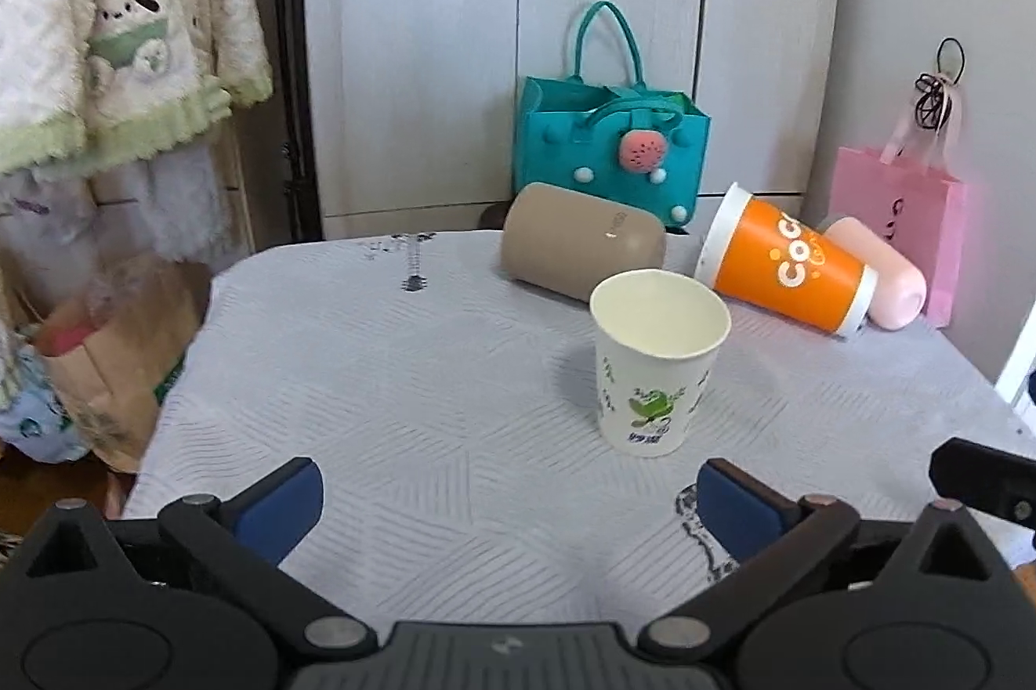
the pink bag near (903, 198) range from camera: 832 millimetres
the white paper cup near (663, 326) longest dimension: 97 millimetres
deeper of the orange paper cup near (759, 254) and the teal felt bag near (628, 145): the teal felt bag
